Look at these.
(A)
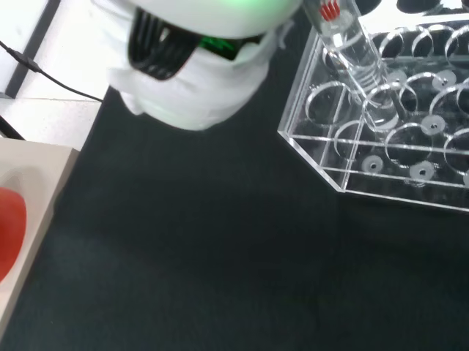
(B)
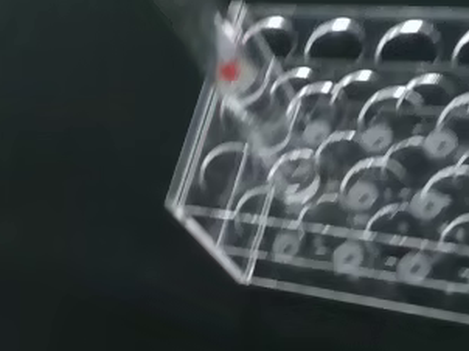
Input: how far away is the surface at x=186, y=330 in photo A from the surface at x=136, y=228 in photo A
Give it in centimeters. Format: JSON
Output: {"result_cm": 8.4}
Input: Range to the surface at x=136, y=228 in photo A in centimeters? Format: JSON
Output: {"result_cm": 31.0}
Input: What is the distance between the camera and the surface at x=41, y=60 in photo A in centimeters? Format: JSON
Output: {"result_cm": 199.9}
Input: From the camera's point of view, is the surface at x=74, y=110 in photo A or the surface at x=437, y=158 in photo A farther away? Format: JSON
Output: {"result": "surface at x=74, y=110 in photo A"}
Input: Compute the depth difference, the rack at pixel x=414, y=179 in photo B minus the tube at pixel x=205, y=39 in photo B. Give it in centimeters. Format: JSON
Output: {"result_cm": 8.6}
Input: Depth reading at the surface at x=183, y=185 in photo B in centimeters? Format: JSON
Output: {"result_cm": 31.3}
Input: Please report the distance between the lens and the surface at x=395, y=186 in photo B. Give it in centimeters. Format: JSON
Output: {"result_cm": 36.4}
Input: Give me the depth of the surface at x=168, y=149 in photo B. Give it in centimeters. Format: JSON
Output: {"result_cm": 40.9}
